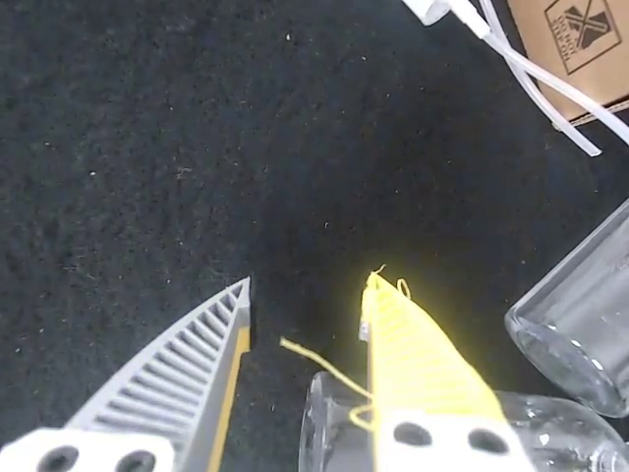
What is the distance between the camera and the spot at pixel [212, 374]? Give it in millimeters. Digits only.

87

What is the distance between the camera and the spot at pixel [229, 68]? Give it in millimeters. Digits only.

156

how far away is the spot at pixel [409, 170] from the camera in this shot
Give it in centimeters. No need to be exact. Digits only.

16

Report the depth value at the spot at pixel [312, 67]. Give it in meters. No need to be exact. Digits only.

0.16

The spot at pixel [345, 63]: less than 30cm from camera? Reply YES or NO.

YES

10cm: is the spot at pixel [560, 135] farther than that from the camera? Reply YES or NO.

YES

